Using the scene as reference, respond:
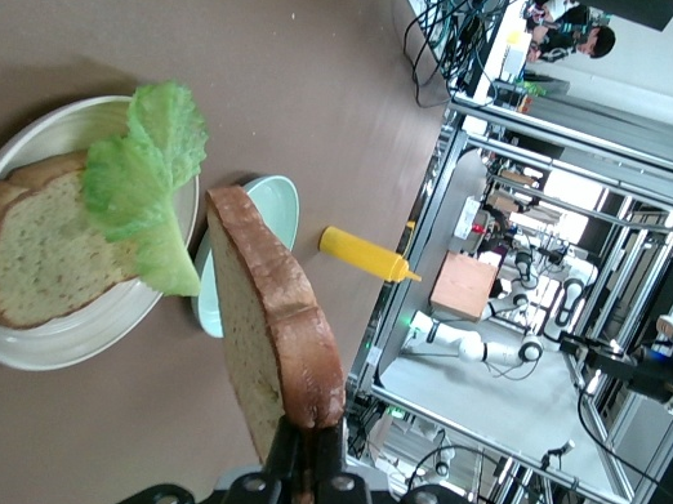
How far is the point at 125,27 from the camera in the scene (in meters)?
0.328

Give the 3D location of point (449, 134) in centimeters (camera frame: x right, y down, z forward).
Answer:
(43.5, -45.1, 191.8)

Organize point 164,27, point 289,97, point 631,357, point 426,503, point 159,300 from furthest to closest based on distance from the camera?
point 631,357
point 289,97
point 159,300
point 164,27
point 426,503

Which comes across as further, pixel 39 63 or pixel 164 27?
pixel 164 27

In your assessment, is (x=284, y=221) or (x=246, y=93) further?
(x=284, y=221)

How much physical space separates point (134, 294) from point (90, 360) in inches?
2.69

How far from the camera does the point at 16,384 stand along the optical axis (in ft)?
1.175

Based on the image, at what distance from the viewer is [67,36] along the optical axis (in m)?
0.293

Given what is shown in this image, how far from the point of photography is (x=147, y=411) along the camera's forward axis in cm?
53.9

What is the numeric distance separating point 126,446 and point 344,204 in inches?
20.47

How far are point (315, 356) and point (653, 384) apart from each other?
0.734 m

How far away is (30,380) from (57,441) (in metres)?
0.086

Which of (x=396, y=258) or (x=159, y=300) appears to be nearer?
(x=159, y=300)

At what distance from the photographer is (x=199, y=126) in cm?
37.1

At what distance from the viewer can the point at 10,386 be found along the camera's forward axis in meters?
0.354

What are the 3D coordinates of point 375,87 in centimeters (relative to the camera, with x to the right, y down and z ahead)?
(6.3, -26.5, 80.4)

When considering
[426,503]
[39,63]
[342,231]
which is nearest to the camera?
[426,503]

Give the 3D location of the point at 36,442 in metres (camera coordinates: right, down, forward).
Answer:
(-0.241, 0.154, 0.400)

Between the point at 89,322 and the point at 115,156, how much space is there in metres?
0.146

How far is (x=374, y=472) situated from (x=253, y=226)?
0.094 meters

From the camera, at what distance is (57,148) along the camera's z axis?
0.312m

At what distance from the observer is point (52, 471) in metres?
0.430

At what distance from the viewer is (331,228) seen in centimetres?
85.2
